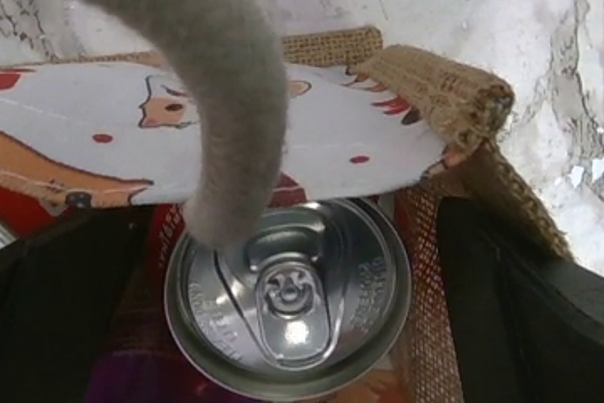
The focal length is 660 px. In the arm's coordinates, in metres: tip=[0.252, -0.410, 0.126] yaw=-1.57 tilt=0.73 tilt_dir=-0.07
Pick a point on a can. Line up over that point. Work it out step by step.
Can: at (287, 314)
Going straight down, the gripper lands at: (278, 213)
Gap right in the picture ~ 0.001 m
Gap up in the picture ~ -0.020 m
Picture right, in the arm's axes = (cos(yaw), sin(yaw)) = (cos(-1.57), sin(-1.57)) = (0.001, -1.000)
Picture up, in the arm's axes = (-sin(yaw), cos(yaw)) = (1.000, 0.001)
Move = gap right * picture right + gap up * picture up = 0.001 * (0.001, -1.000) + (-0.020) * (1.000, 0.001) = (-0.020, -0.001) m
Goal = tip + move = (0.252, -0.410) + (-0.020, -0.001) = (0.232, -0.411) m
Distance to move = sqrt((-0.020)**2 + (-0.001)**2) = 0.02002 m
Lined up already (within 0.02 m)? 0.02002 >= 0.02, so no
